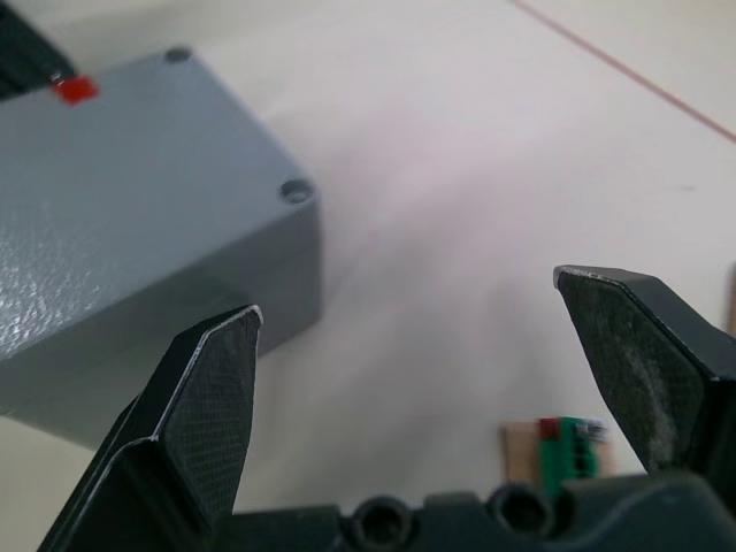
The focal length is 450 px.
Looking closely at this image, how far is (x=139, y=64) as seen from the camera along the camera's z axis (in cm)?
11.0

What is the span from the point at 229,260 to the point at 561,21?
26.5 cm

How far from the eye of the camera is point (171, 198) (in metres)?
0.088

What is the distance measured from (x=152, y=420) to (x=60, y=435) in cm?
5.0

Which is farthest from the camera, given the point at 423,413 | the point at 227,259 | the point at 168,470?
the point at 423,413

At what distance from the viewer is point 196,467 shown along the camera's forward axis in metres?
0.066

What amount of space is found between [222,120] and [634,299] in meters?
0.092

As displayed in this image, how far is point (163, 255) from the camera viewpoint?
0.261 ft

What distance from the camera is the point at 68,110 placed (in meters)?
0.098

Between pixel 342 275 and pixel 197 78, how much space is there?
0.069 m

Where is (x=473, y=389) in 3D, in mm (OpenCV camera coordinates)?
(30, 34, 131)

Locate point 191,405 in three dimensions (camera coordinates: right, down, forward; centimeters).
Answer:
(-2.8, 2.0, 6.8)

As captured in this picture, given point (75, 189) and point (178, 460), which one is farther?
point (75, 189)

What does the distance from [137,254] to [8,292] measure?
0.069ft

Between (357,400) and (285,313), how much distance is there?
1.25 inches

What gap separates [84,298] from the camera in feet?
0.244

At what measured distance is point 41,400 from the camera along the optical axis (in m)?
0.082

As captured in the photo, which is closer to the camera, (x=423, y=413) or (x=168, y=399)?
(x=168, y=399)

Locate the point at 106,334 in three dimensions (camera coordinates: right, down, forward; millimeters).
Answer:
(-47, 11, 79)

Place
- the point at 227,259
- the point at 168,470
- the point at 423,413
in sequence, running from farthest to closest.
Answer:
the point at 423,413
the point at 227,259
the point at 168,470

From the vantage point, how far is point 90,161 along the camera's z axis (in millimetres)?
91

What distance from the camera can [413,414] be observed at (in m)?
0.125

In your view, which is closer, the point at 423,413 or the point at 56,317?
the point at 56,317
